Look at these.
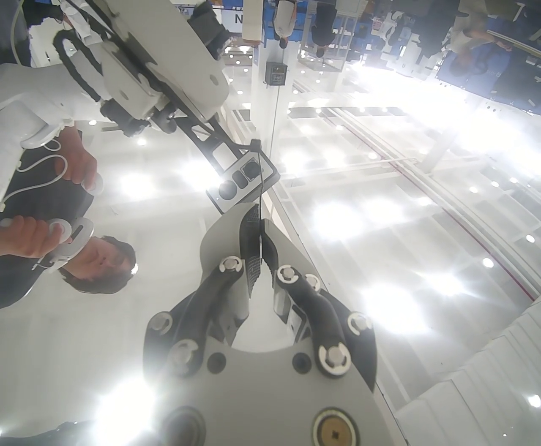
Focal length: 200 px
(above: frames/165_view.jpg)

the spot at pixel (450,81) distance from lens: 3.55 m
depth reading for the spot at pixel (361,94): 6.77 m
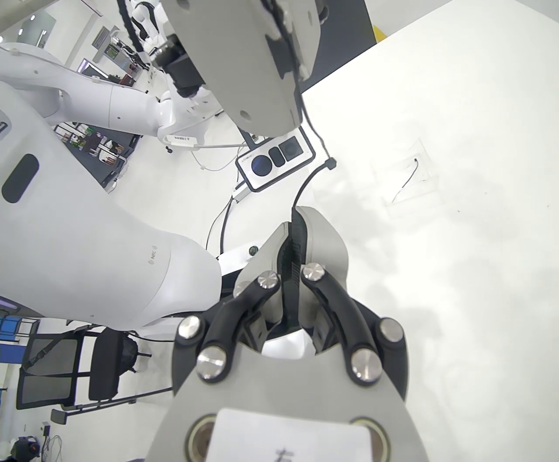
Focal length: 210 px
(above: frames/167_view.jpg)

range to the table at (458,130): 0.37 m
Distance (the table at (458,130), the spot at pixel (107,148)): 5.70 m
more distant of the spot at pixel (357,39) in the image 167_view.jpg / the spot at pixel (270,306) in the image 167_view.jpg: the spot at pixel (357,39) in the image 167_view.jpg
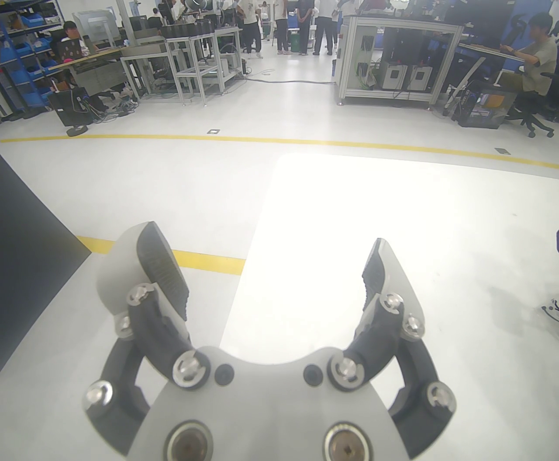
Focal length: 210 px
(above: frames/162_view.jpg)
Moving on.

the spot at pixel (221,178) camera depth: 1.72 m
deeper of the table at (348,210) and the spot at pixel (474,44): the spot at pixel (474,44)
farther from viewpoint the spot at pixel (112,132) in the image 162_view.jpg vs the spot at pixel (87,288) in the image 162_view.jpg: the spot at pixel (112,132) in the image 162_view.jpg
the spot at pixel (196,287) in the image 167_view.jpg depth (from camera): 0.47 m
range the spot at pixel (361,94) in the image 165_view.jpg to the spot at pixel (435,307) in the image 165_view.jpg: 6.81 m
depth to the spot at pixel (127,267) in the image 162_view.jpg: 0.09 m
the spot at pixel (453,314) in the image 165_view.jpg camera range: 3.58 m
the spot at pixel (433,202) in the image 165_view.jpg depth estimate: 4.88 m
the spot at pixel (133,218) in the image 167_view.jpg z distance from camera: 0.42 m
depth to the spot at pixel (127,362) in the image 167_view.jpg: 1.55 m
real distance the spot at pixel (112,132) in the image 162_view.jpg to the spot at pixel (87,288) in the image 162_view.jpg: 2.31 m
